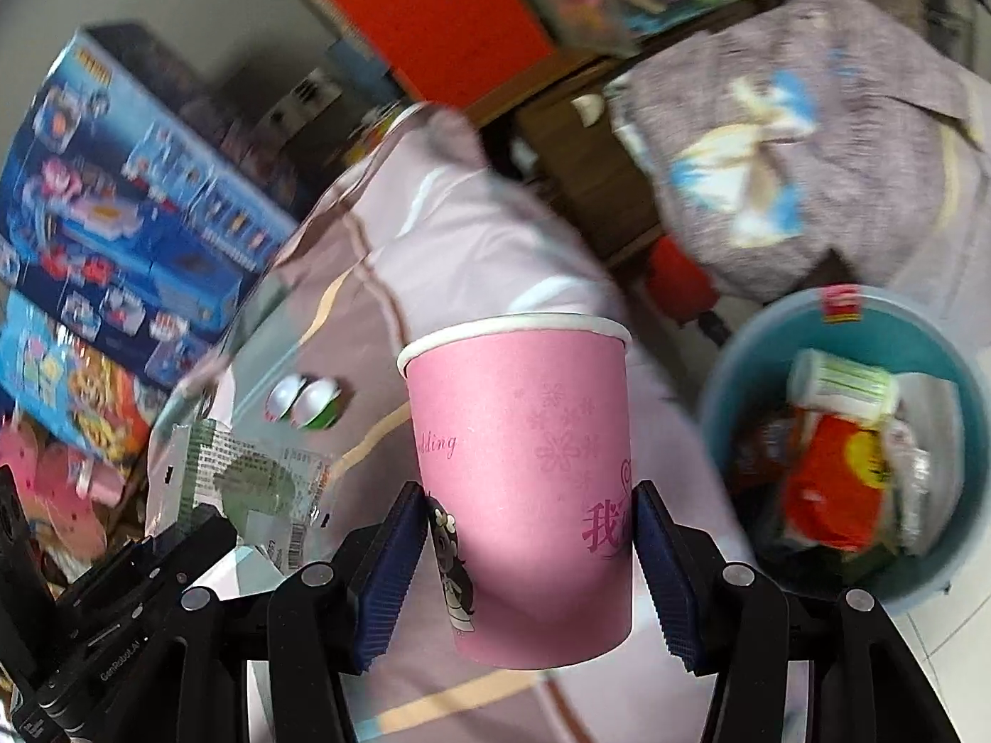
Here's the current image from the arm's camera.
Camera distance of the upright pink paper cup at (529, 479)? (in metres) 0.094 m
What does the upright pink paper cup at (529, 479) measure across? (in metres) 0.051 m
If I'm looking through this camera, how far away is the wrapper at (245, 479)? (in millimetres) 190 mm
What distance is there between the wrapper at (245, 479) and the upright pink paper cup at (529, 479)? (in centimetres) 17.9 cm
